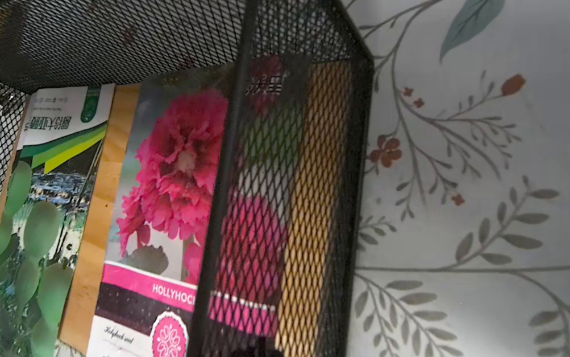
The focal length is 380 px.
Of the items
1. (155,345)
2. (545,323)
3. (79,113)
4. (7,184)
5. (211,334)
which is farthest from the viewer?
(7,184)

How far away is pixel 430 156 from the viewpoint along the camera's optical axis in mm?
156

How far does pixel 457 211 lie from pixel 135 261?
15.9cm

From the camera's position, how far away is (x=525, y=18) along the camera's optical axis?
14.8cm

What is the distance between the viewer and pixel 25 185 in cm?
27.4

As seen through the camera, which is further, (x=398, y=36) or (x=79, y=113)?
(x=79, y=113)

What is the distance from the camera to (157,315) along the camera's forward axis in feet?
0.632

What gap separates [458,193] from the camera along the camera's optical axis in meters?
0.149

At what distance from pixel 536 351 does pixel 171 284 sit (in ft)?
0.490

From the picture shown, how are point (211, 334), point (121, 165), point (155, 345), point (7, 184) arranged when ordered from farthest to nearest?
point (7, 184)
point (121, 165)
point (155, 345)
point (211, 334)

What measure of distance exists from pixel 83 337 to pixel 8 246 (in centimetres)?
10.8

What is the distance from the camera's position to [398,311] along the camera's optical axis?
0.500 ft

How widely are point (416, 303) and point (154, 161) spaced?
0.146m

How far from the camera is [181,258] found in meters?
0.190

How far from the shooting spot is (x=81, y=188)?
0.239 metres

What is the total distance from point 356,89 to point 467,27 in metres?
0.050

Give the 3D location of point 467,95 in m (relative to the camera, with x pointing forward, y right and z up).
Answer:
(0.153, 0.071, 0.031)

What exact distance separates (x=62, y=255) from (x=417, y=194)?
0.214 metres

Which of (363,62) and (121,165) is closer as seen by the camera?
(363,62)

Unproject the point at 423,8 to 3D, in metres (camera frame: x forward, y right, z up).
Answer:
(0.168, 0.060, 0.070)

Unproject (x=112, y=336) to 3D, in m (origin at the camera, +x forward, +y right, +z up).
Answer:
(0.207, -0.094, -0.079)

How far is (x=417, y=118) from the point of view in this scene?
16.1 centimetres

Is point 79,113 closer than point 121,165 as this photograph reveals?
No
